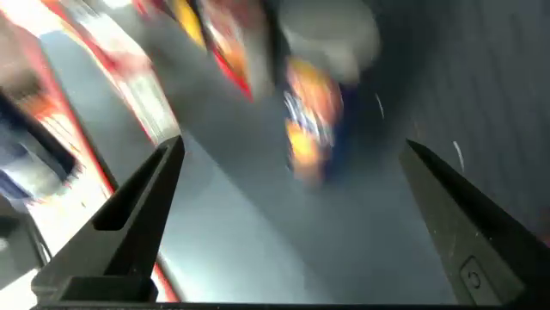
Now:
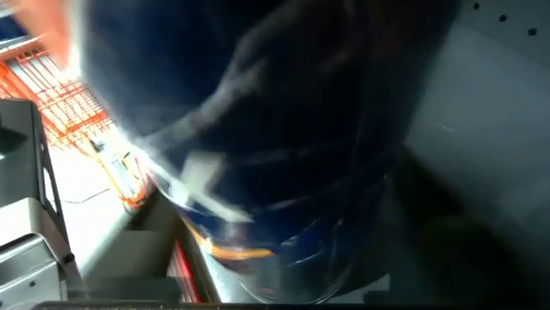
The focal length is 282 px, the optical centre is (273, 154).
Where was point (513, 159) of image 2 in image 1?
[343, 212]
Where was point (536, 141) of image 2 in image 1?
[355, 200]
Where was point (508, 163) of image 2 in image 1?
[340, 215]
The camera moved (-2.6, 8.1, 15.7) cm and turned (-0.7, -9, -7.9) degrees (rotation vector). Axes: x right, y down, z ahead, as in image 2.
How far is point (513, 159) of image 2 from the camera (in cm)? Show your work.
Same point in image 1: (343, 212)
Lens distortion: small
Corrected for the turn = (343, 212) rotated by (0.7, 9, 7.9) degrees = (383, 224)
Disparity in x = 383 - 513 = -130 px
Pixels from centre = 383 - 273 = 110 px
Depth = (focal length * move right - pixels from centre * move ahead) / disparity = (282 * (-2.6) - 110 * 15.7) / (-130) = (-733.2 - 1727) / (-130) = -2460.2 / (-130) = 18.9 cm
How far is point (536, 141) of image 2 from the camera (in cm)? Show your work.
Same point in image 1: (355, 200)
Lens distortion: small
Corrected for the turn = (355, 200) rotated by (0.7, 9, 7.9) degrees = (398, 214)
Disparity in x = 398 - 536 = -138 px
Pixels from centre = 398 - 273 = 125 px
Depth = (focal length * move right - pixels from centre * move ahead) / disparity = (282 * (-2.6) - 125 * 15.7) / (-138) = (-733.2 - 1962.5) / (-138) = -2695.7 / (-138) = 19.5 cm
